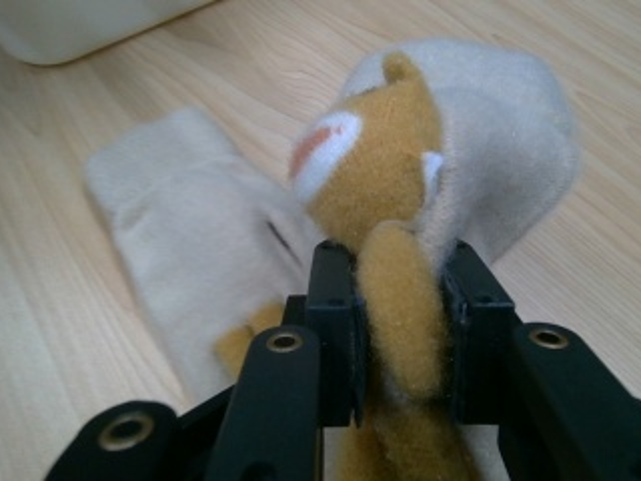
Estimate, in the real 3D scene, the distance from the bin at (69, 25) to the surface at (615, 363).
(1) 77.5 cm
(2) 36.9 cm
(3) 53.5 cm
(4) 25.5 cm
2
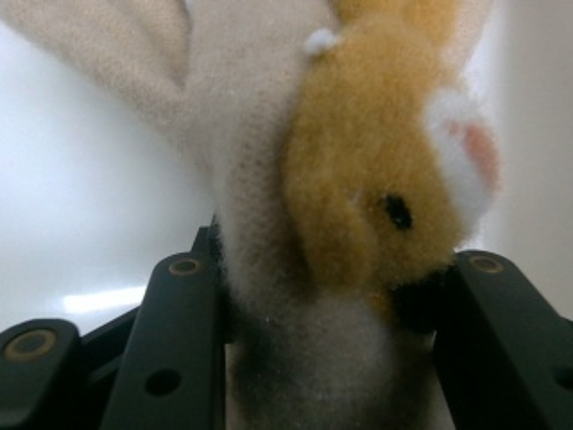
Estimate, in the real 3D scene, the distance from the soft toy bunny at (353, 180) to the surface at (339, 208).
0.6 cm
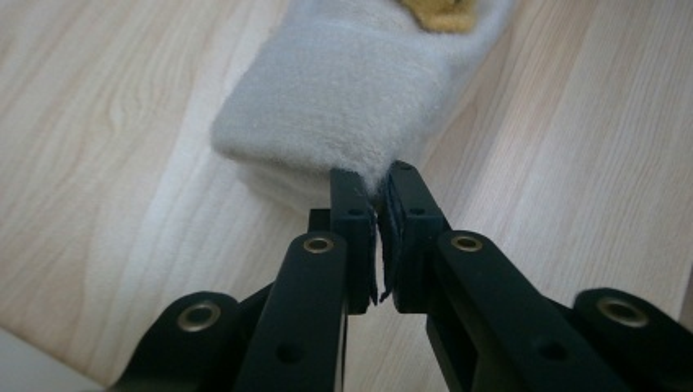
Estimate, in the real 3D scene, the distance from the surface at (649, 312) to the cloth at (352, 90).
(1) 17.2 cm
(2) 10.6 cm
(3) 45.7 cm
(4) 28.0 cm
2
